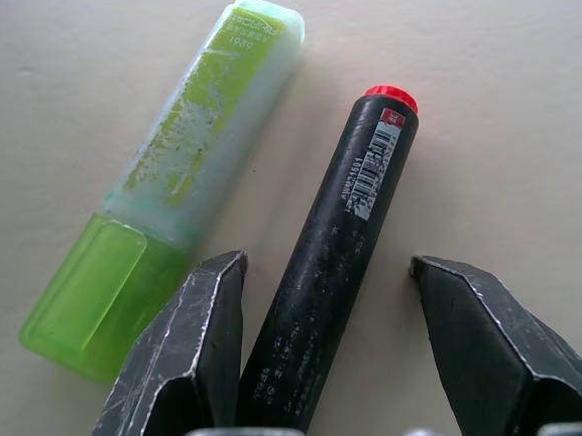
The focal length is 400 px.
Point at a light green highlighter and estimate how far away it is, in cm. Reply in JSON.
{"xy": [126, 265], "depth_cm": 9.0}
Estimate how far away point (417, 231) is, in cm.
10.8
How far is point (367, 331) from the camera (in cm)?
10.0
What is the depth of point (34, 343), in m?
0.084
